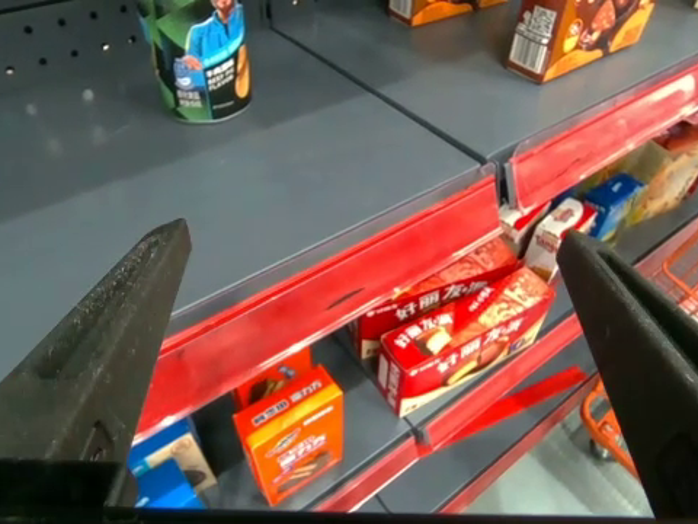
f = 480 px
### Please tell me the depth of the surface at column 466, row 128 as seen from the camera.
34.6 centimetres

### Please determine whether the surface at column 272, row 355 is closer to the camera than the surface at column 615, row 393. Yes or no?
no

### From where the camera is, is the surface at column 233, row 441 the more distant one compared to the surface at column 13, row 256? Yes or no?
yes

